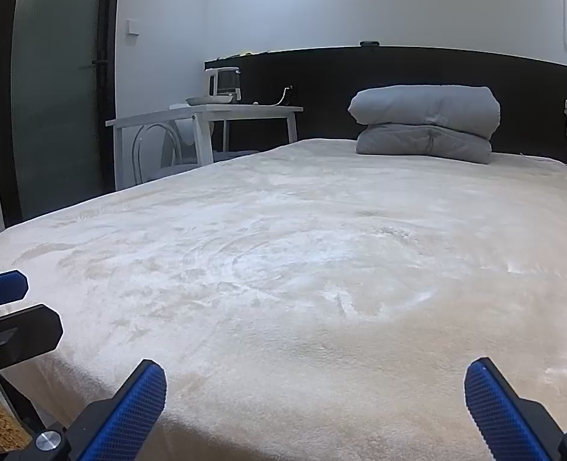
[request] Need depth of pixel (416, 234) from the camera.
A. 48.2cm B. 89.2cm
[reply] A
[request] Find the depth of pixel (523, 208).
A. 62.2cm B. 95.9cm
[reply] A
[request] I want to know how far pixel (266, 139) is from the camera.
A. 119.1cm B. 230.6cm
[reply] B
[request] From the camera's point of view, is pixel (194, 291) or pixel (37, 241) farther away?
A. pixel (194, 291) B. pixel (37, 241)
[reply] B
[request] Along the viewing direction, how far away is pixel (531, 284)?
A. 69.6cm B. 31.9cm C. 151.9cm D. 331.5cm
[reply] B
[request] How far would I have to move to get from pixel (37, 241) to pixel (194, 291) in a straight line?
A. 35.0cm B. 16.1cm
[reply] A
